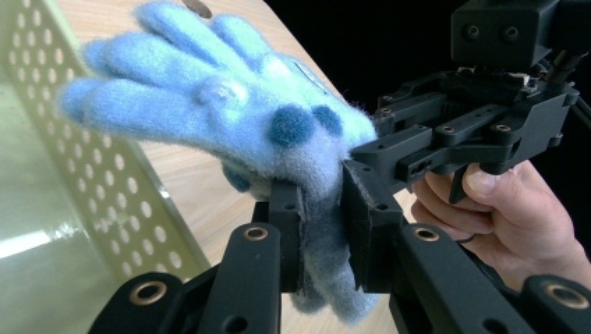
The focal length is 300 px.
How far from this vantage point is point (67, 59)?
0.556 ft

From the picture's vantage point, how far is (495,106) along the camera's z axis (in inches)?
5.91

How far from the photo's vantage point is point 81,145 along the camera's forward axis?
178 mm

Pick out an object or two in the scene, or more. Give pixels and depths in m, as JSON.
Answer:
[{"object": "perforated basket wall", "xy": [89, 173], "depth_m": 0.181}]

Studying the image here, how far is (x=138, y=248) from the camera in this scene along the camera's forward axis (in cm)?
16.6

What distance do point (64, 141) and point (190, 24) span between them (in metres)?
0.147

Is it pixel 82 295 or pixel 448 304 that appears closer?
pixel 448 304

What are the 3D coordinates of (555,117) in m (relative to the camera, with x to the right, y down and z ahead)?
(0.130, -0.025, 0.150)

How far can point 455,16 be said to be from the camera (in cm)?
17.3

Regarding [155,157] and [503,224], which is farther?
[155,157]

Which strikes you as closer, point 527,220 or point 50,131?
point 527,220

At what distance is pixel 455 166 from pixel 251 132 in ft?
0.329

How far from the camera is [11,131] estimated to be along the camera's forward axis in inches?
7.82

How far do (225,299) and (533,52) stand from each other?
18.5cm

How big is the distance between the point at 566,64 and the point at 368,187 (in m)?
0.155

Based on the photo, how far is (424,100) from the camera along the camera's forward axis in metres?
0.169

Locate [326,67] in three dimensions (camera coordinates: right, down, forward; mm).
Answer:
(72, -231, 700)

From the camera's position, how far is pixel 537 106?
0.135m
